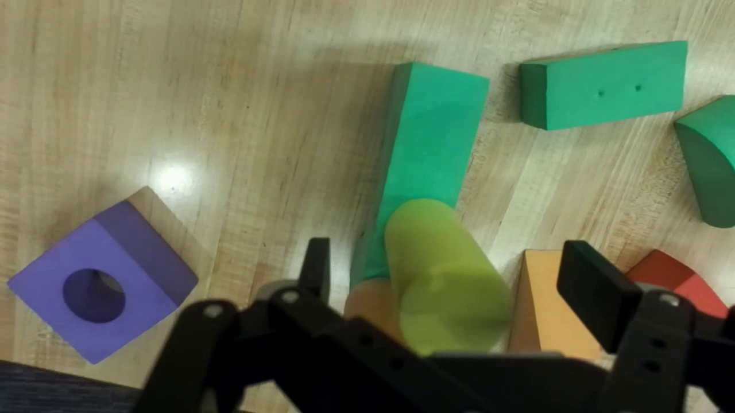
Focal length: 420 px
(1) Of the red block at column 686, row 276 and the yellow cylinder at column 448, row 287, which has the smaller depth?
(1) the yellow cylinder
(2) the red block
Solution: (1) the yellow cylinder
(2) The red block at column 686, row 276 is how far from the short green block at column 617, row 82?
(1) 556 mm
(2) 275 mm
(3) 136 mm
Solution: (3) 136 mm
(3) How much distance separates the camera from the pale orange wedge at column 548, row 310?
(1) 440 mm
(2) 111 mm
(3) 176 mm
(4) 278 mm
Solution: (4) 278 mm
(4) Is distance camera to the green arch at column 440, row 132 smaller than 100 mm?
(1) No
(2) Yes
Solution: (1) No
